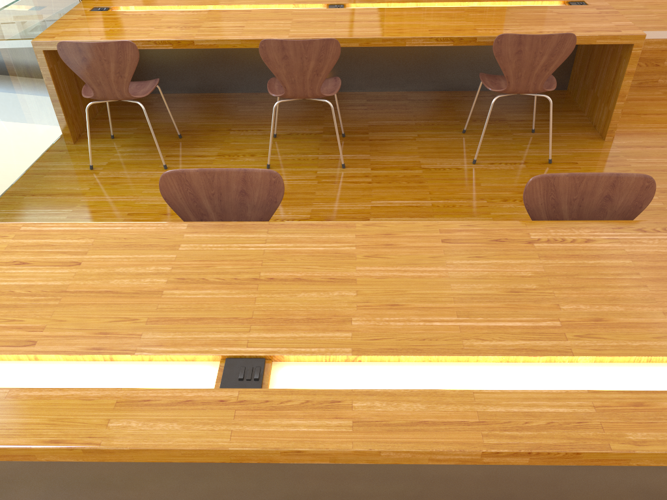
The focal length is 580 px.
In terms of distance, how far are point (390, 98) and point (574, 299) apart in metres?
2.66

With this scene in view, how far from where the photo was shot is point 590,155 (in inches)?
126

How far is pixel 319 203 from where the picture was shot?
2.87 m

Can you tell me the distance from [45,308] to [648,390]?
1.40 metres

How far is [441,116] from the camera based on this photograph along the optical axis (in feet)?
11.8

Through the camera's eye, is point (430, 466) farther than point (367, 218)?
No

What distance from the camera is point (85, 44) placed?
8.96 feet

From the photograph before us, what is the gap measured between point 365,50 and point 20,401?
312cm

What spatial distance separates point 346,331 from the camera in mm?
1358

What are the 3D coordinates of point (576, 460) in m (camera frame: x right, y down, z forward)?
(0.47, 0.41, 1.12)

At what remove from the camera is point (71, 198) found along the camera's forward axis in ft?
9.65

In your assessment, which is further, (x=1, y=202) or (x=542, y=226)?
(x=1, y=202)

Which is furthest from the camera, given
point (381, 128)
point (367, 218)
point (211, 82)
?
point (211, 82)

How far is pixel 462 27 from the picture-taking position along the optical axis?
3084 millimetres

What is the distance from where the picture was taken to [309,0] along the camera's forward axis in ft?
11.6

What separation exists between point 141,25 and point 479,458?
117 inches

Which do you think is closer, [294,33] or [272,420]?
[272,420]

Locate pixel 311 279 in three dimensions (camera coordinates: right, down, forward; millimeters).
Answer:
(-57, 77, 1505)

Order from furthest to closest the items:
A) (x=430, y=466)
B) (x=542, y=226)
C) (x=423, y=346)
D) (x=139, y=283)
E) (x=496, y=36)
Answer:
(x=496, y=36)
(x=542, y=226)
(x=139, y=283)
(x=423, y=346)
(x=430, y=466)

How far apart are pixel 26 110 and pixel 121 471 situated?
2.59 m

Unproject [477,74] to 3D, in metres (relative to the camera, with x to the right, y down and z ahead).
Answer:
(0.95, -1.16, 3.83)

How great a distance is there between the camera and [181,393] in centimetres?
123

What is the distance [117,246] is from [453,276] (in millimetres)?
934
